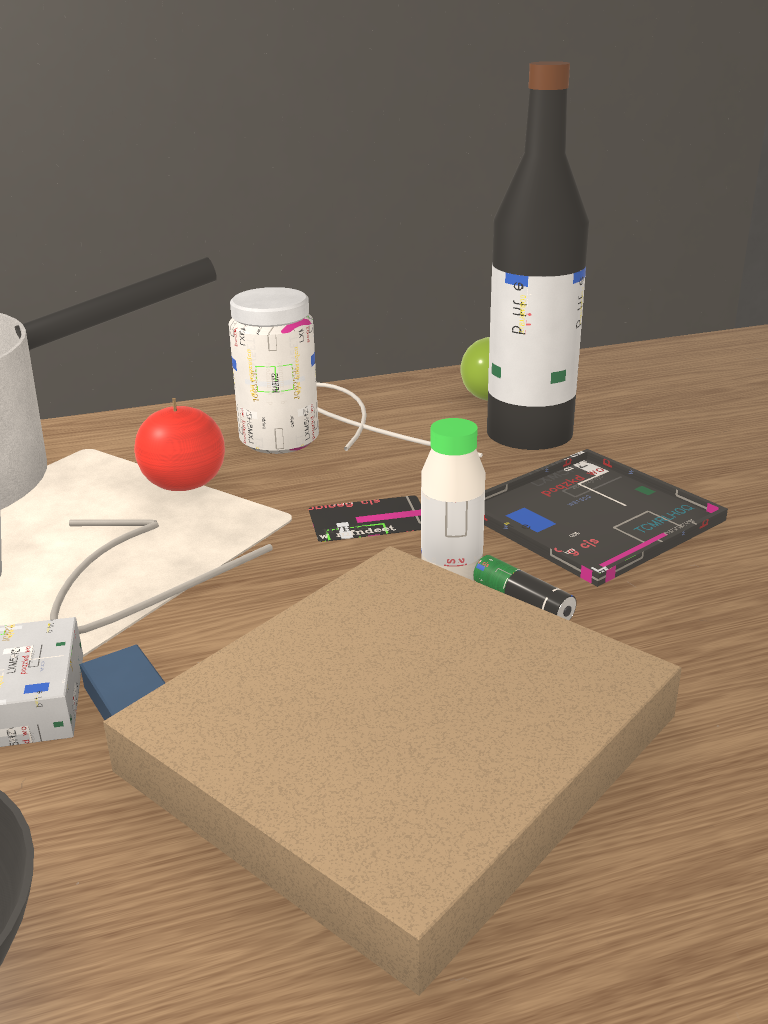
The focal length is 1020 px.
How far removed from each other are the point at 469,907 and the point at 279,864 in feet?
0.283

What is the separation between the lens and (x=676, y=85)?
4.296ft

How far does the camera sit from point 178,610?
66.9 cm

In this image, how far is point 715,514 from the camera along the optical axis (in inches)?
29.50

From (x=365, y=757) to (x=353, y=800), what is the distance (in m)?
0.029

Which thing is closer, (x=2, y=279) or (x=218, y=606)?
(x=218, y=606)

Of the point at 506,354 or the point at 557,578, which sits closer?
the point at 557,578

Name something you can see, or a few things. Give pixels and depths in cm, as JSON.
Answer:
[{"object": "tray", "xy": [596, 515], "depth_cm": 76.6}]

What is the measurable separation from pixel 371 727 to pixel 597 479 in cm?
37.8

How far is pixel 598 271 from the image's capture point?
139.7 centimetres

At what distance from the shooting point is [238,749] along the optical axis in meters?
0.499

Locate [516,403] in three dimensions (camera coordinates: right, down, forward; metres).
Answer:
(0.111, -0.091, 0.860)

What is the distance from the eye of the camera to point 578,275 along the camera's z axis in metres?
0.817

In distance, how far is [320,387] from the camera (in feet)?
3.320

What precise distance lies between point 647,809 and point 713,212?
111.0 cm

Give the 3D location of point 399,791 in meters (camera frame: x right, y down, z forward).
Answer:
(0.007, 0.129, 0.472)

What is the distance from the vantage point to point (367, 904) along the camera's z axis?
417 mm
